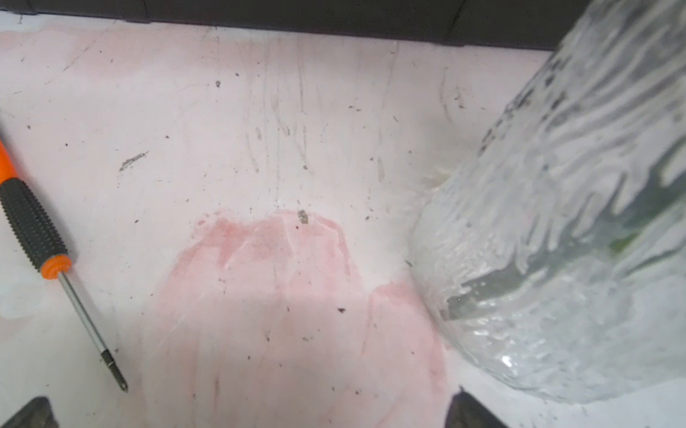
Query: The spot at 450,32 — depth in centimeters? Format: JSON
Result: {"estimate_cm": 23.1}
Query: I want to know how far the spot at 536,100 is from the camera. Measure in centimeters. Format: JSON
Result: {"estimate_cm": 11.2}
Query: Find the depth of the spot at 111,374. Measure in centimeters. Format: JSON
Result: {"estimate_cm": 12.7}
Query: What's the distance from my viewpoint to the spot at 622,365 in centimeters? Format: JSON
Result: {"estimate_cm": 12.9}
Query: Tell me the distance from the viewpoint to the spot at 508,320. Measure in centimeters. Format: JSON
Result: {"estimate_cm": 13.4}
